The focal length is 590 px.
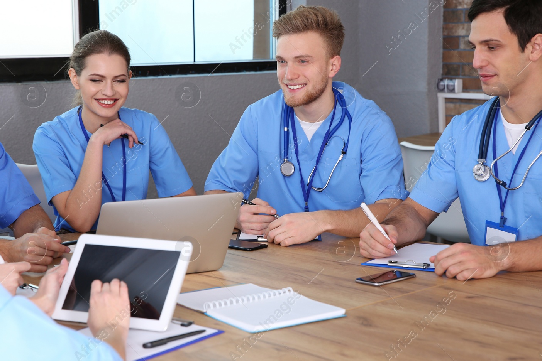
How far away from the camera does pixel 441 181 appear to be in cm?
198

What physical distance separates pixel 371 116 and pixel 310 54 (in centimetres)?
34

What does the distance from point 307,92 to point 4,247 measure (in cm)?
119

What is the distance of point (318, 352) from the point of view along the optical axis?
3.40ft

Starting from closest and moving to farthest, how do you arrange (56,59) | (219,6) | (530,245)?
(530,245), (56,59), (219,6)

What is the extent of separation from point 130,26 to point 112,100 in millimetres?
1272

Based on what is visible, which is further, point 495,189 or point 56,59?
point 56,59

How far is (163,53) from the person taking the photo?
3.53 metres

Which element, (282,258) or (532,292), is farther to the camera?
(282,258)

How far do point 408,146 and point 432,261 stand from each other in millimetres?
1443

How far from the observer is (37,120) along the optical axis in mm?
2815

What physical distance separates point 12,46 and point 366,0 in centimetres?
254

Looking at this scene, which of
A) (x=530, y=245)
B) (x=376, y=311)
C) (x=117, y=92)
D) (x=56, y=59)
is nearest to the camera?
(x=376, y=311)

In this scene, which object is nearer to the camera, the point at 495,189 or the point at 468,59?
the point at 495,189

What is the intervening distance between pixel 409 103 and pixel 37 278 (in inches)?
127

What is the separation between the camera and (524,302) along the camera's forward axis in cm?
129

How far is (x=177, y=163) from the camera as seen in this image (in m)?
2.42

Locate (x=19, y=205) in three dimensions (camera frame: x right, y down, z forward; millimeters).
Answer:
(-843, 85, 1971)

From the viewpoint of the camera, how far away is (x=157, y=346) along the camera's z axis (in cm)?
106

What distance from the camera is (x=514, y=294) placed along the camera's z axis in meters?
1.34

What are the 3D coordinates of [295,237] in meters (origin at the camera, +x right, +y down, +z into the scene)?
(0.07, 0.17, 1.80)

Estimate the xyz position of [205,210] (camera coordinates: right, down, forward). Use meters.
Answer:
(-0.16, 0.07, 1.47)

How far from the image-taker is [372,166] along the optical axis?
2191mm
